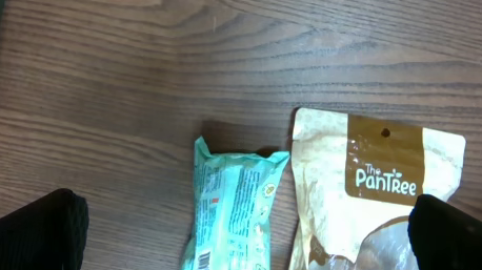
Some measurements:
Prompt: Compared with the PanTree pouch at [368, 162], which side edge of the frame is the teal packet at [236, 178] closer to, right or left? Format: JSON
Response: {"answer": "left"}

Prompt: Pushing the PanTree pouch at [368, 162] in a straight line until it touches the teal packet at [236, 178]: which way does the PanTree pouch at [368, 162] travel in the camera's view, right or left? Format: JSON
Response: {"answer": "left"}

